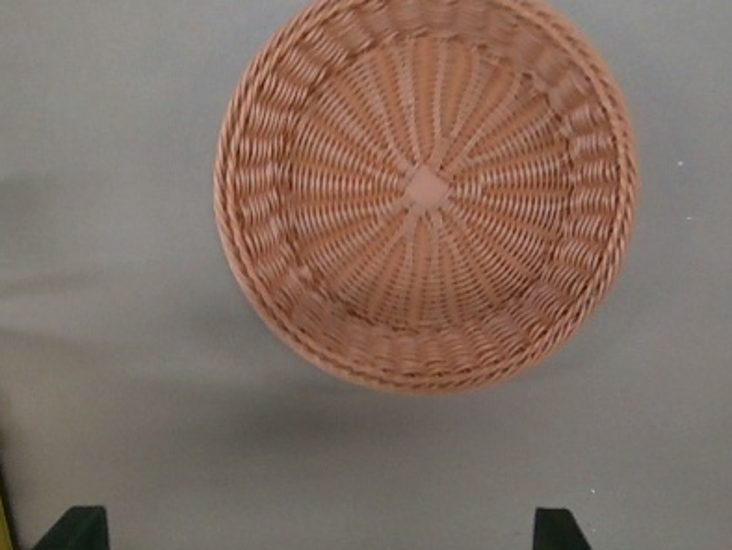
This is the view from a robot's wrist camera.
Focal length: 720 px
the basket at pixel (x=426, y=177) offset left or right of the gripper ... right 1.9 inches
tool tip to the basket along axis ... 15.3 inches
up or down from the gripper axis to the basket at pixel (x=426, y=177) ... up
